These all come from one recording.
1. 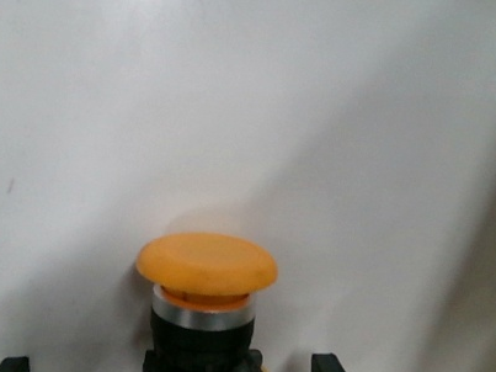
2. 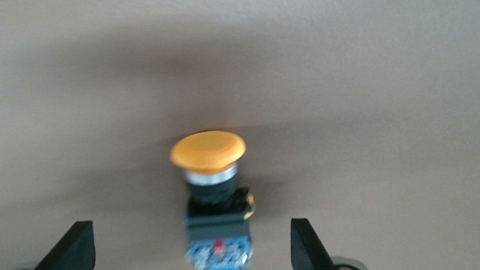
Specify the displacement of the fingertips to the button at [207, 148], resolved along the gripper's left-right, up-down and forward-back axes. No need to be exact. right 7 mm, up 33 mm, forward 21 mm
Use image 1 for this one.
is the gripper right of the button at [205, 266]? no
